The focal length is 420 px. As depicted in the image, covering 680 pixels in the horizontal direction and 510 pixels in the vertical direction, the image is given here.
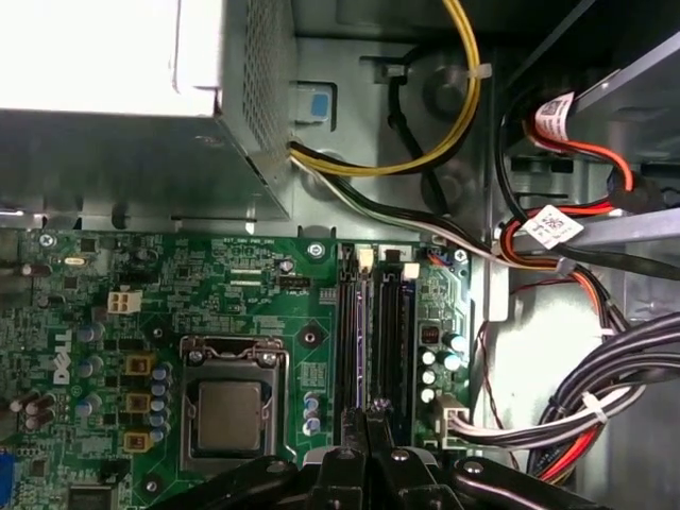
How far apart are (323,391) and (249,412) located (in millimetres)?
37

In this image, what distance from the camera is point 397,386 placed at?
19.9cm

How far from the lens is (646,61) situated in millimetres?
123

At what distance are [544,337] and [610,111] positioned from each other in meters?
0.12

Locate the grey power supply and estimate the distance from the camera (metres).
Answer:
(97, 54), 0.069 metres

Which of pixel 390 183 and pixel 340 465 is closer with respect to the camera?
pixel 340 465

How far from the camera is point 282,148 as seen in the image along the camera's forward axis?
0.548ft

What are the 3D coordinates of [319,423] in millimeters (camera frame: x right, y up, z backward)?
(-10, -80, -207)

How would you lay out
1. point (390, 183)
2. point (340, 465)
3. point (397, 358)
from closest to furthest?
1. point (340, 465)
2. point (397, 358)
3. point (390, 183)

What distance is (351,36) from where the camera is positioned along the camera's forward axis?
0.732 feet

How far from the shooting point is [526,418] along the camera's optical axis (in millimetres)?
227

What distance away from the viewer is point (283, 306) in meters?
0.21

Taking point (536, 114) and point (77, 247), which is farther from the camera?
point (77, 247)

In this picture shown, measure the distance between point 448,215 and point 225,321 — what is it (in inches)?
4.98

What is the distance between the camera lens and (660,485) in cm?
23.1

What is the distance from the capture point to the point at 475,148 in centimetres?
22.5

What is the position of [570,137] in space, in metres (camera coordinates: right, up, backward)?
(0.101, 0.054, -0.182)

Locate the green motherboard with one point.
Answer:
[214, 288]

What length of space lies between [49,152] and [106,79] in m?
0.04
